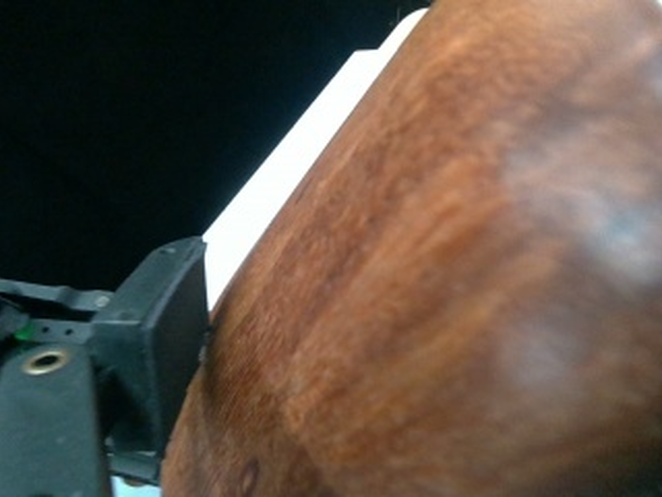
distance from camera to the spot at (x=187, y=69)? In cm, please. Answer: Somewhere near 107.1 cm.
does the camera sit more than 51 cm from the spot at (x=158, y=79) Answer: Yep
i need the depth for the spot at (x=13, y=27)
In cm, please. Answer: Roughly 83.9 cm.
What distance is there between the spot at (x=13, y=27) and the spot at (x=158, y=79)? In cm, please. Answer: ~29.4 cm
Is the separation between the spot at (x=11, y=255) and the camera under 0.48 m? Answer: Nope
